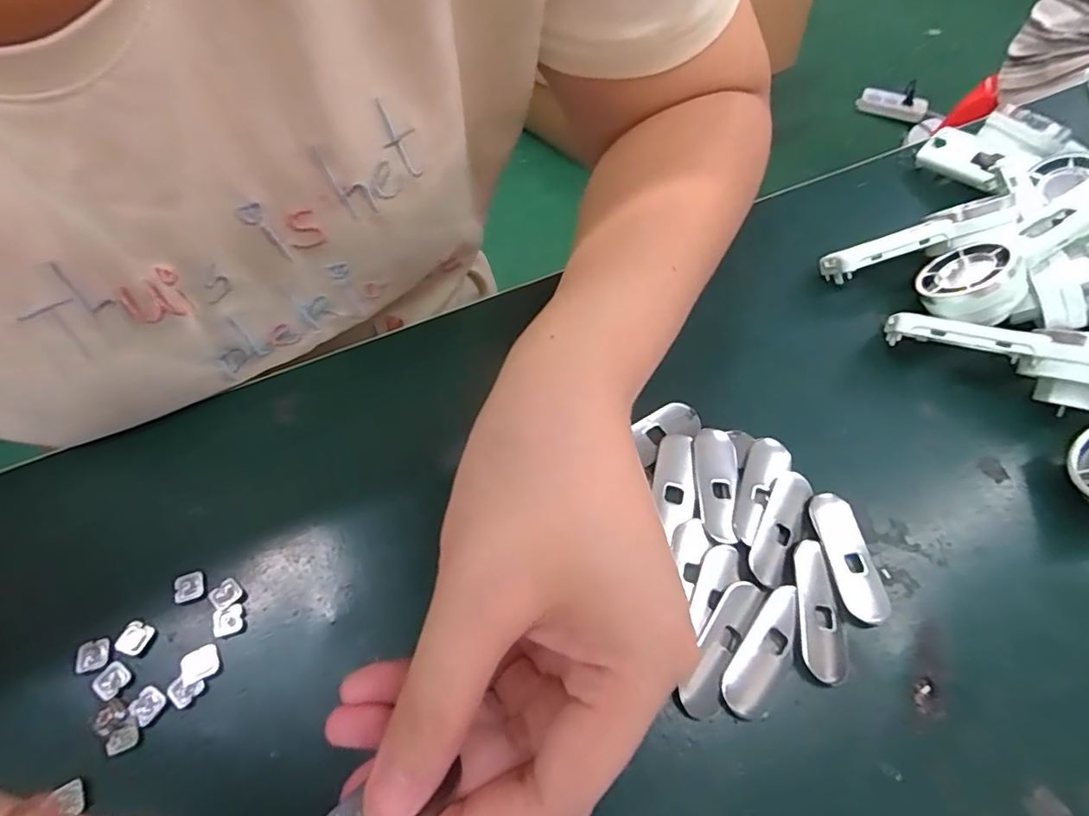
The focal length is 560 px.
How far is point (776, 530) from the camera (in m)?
0.222
